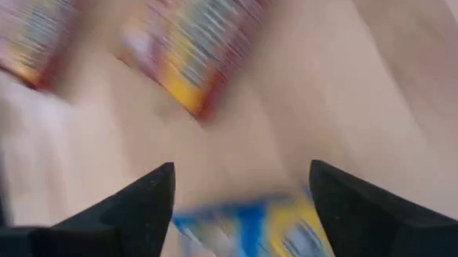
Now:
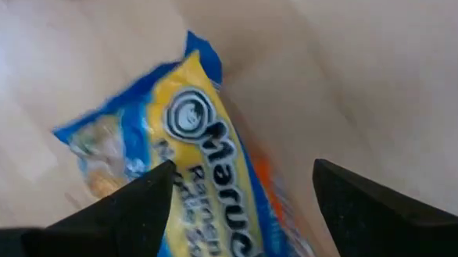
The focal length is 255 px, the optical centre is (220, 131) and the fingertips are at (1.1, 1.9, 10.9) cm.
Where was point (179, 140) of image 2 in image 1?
[291, 254]
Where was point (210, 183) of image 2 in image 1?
out of view
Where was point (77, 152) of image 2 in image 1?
[186, 234]
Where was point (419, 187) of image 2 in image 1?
out of view
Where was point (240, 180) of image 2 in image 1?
out of view
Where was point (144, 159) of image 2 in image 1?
out of view
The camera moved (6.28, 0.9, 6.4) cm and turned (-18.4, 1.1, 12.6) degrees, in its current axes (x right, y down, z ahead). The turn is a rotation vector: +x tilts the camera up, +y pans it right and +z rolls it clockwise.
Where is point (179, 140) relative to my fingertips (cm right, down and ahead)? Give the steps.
Match in image 1: (291, 254)
Lens distortion: small
With the camera's turn undone = (291, 254) rotated by (18.4, -1.1, -12.6) degrees = (294, 148)
Parallax in x = 294 − 179 = 115 px
Pixels from centre = 294 − 220 = 74 px
Depth = (focal length × move right − pixels from centre × move ahead) / parallax = (255 × 6.28 − 74 × 6.4) / 115 = (1601.4 − 473.6) / 115 = 1127.8 / 115 = 9.8 cm
Right of the camera = (x − centre x) × depth / focal length = (179 − 220) × 9.8 / 255 = -1.6 cm
Down from the camera = (y − centre y) × depth / focal length = (140 − 131) × 9.8 / 255 = 0.3 cm
Offset = (right, down, depth) − fingertips = (-1.6, 0.3, 9.8) − (1.1, 1.9, 10.9) = (-2.7, -1.6, -1.1) cm
Between the fingers? maybe
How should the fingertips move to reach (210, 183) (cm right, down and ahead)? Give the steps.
Match in image 1: out of view, so can't triangulate
Depth by eye ≈ 10.1 cm
Right of the camera = (x − centre x) × depth / focal length = (210 − 220) × 10.1 / 255 = -0.4 cm
Down from the camera = (y − centre y) × depth / focal length = (183 − 131) × 10.1 / 255 = 2.1 cm
Offset = (right, down, depth) − fingertips = (-0.4, 2.1, 10.1) − (1.1, 1.9, 10.9) = (-1.5, 0.2, -0.8) cm
Between the fingers? yes
